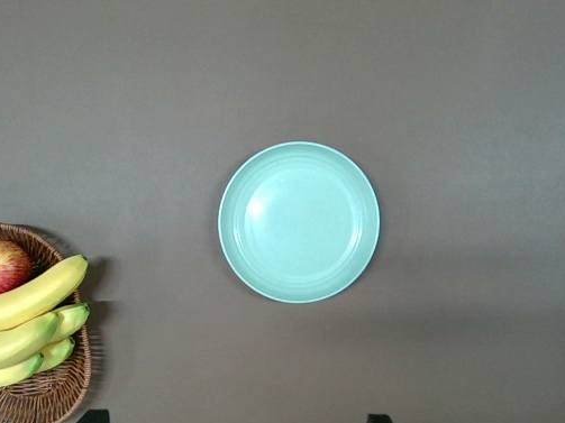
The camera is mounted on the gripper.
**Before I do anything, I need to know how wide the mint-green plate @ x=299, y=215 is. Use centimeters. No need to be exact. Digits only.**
20

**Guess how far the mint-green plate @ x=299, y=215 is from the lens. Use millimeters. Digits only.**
554

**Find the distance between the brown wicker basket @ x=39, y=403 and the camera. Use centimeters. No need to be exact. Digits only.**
59

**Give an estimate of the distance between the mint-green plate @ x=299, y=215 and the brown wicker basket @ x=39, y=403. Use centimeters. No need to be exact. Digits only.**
43

